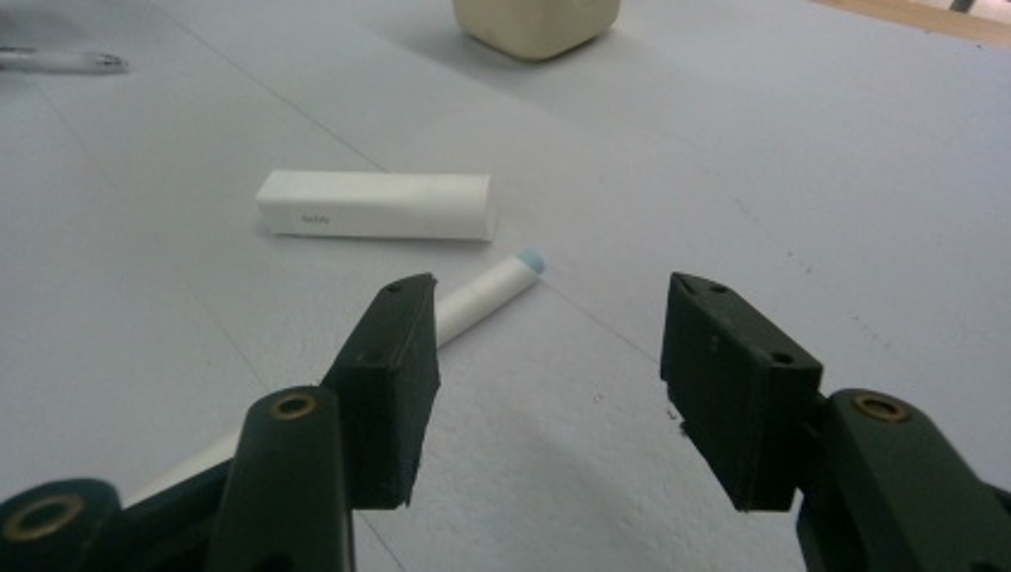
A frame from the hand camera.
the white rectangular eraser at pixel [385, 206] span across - 2.4 centimetres
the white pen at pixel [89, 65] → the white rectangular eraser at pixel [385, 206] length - 26.0 centimetres
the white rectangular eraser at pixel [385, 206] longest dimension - 8.8 centimetres
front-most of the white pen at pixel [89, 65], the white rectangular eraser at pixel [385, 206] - the white rectangular eraser
